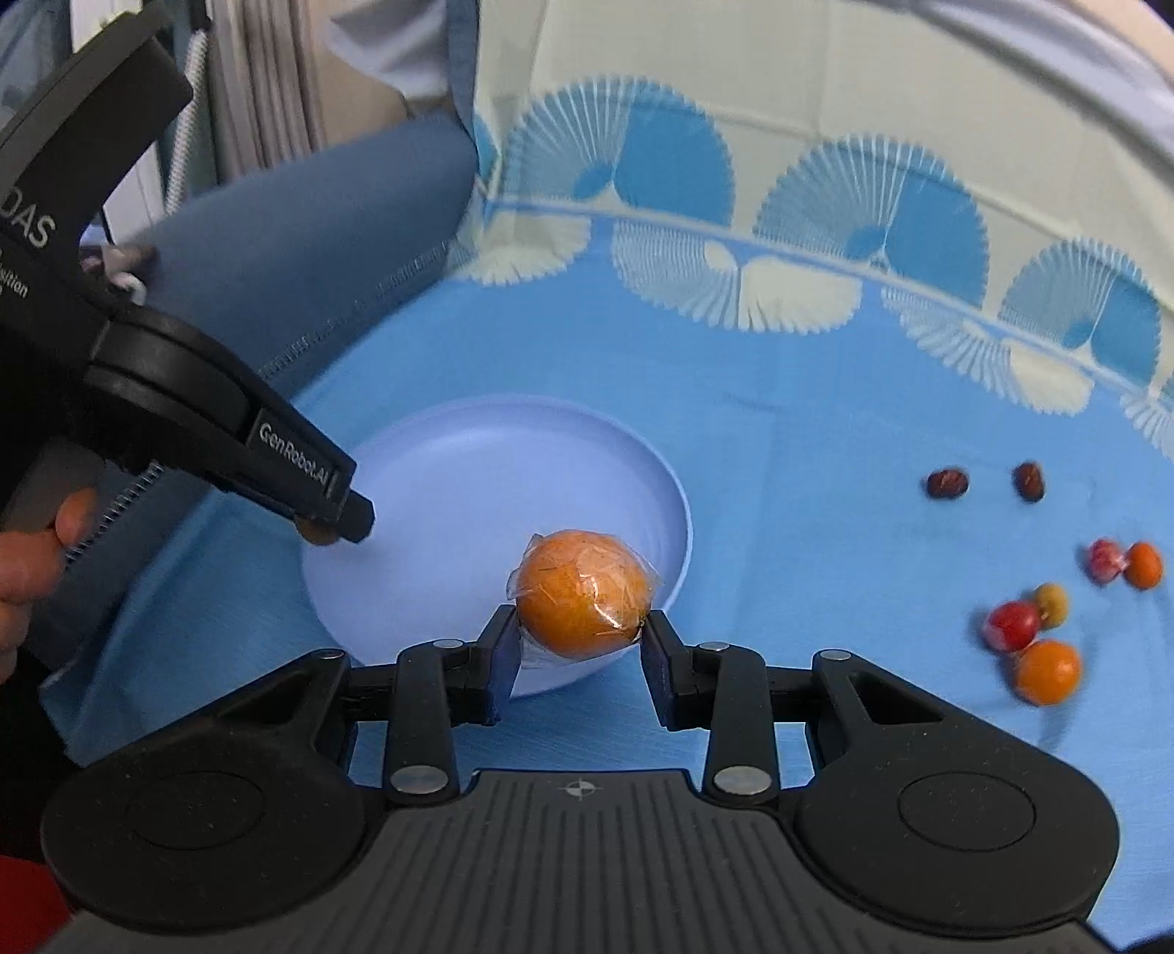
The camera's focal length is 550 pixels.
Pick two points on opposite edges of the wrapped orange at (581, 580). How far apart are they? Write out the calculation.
Real size ≈ 3.5 cm
Opposite edges: (573, 529), (595, 658)
Size in pixels = √((595 − 573)² + (658 − 529)²) = 131 px
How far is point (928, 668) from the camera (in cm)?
22.7
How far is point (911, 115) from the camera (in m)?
0.395
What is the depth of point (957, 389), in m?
0.396
